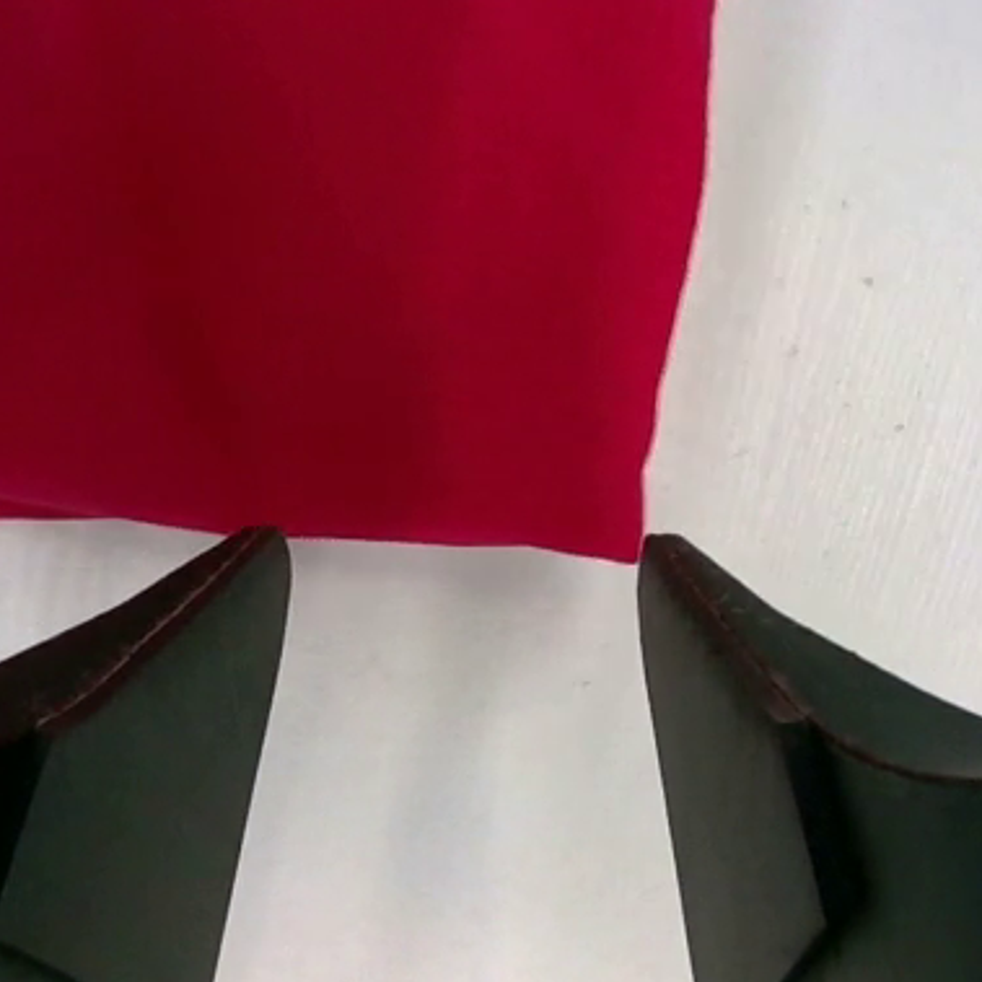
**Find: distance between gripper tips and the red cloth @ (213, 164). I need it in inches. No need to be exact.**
3 inches

